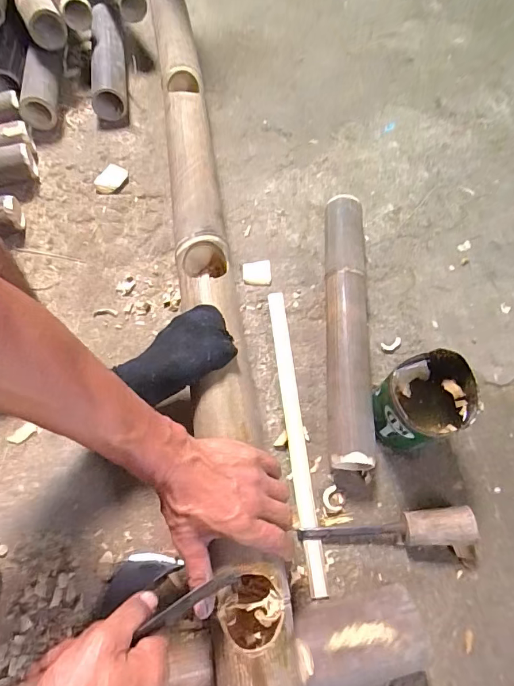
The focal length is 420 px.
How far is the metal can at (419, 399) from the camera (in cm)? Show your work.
Edge pixels: (373, 418), (476, 380)
Physical span ≈ 13.6 cm
Span in pixels = sqrt((476 - 373)^2 + (418 - 380)^2) = 110 px
Depth = focal length * physical span / span in pixels = 420 * 13.6 / 110 = 51.9 cm
